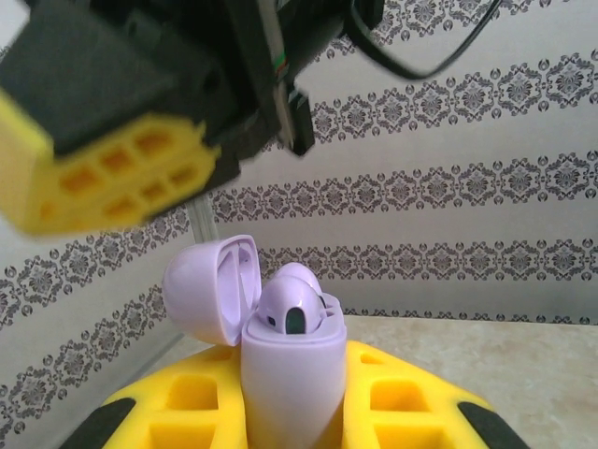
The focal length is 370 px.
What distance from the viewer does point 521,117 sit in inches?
20.80

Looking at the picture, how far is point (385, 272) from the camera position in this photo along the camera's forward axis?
0.687m

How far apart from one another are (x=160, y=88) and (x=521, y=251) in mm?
644

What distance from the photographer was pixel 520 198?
562 millimetres

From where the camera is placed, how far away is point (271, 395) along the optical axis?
6.2 centimetres

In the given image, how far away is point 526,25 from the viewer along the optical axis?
0.494 metres

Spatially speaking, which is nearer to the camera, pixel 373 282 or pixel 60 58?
pixel 60 58

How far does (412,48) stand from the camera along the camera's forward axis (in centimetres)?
55.4

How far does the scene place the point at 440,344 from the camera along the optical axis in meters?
0.539

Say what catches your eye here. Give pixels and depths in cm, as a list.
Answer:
- purple charging case (284,383): 6.1 cm
- patterned walls (467,140): 56.6 cm

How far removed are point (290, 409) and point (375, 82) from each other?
604 mm

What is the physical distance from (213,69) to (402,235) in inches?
23.64

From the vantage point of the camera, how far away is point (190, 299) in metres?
0.069

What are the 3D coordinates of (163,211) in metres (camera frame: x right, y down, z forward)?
(-0.045, -0.005, 0.128)

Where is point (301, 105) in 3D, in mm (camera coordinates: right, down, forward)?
(3, -44, 133)

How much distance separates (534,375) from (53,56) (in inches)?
21.85

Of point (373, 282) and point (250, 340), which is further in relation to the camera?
point (373, 282)

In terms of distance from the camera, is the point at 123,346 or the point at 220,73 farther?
the point at 123,346
